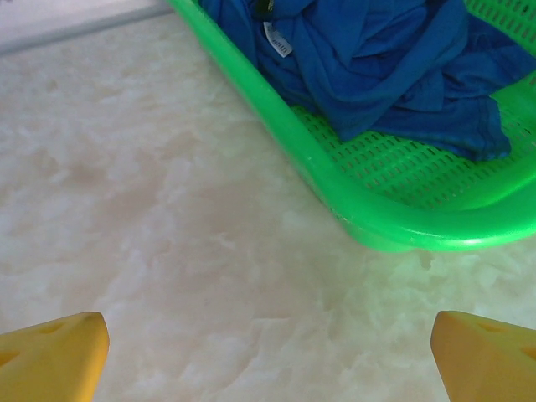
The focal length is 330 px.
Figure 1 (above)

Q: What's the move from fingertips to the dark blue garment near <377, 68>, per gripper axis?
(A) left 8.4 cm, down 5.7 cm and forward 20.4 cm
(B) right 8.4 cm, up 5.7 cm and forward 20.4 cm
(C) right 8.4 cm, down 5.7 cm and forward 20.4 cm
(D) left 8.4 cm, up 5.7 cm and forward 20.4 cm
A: (B)
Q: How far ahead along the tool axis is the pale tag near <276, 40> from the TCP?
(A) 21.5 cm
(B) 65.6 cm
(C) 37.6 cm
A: (A)
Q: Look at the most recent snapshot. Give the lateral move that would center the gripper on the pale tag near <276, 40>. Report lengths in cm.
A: Right 0.7 cm.
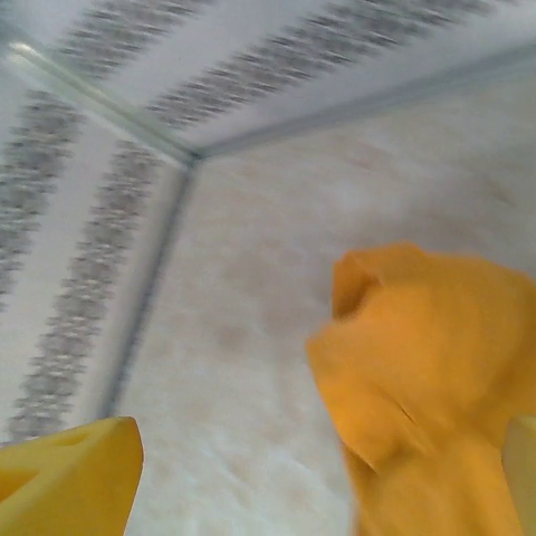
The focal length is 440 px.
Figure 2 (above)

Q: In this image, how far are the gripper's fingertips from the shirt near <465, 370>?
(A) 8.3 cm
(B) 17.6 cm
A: (B)
